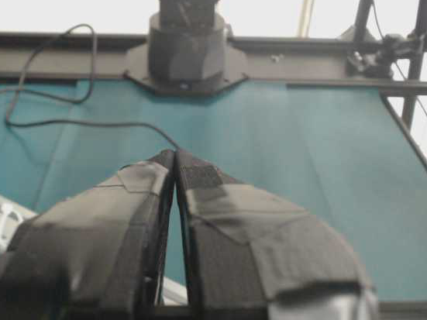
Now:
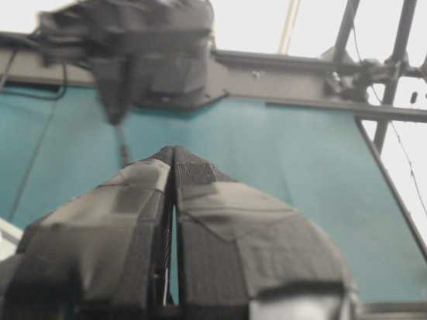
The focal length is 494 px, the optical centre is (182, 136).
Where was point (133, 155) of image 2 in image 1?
[153, 142]
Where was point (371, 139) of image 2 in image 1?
[399, 115]
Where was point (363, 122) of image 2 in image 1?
[388, 98]
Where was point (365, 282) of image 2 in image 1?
[400, 256]
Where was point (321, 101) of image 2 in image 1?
[344, 80]
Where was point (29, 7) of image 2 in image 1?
[46, 11]
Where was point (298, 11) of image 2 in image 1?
out of view
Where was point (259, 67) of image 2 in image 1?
[279, 50]
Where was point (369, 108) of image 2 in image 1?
[394, 83]
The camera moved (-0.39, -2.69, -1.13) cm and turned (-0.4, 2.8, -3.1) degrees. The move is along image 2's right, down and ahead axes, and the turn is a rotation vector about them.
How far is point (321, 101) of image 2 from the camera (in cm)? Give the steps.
In image 1: (344, 80)
Lens distortion: small
Corrected for the turn = (344, 80) rotated by (0.4, -2.8, 3.1) degrees = (321, 85)
Shift in y = 85 - 101 = -16 px
Pixels from centre = 85 - 136 = -51 px
Depth = (focal length * move down - pixels from centre * move ahead) / shift = (494 * (-2.69) - (-51) * (-1.13)) / (-16) = (-1328.86 - 57.63) / (-16) = -1386.49 / (-16) = 86.7 cm
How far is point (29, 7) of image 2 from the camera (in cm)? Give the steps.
In image 1: (46, 11)
Lens distortion: small
Corrected for the turn = (46, 11) rotated by (0.4, -2.8, 3.1) degrees = (27, -2)
Shift in y = -2 - 7 = -9 px, too small to triangulate
Depth ~ 145.5 cm
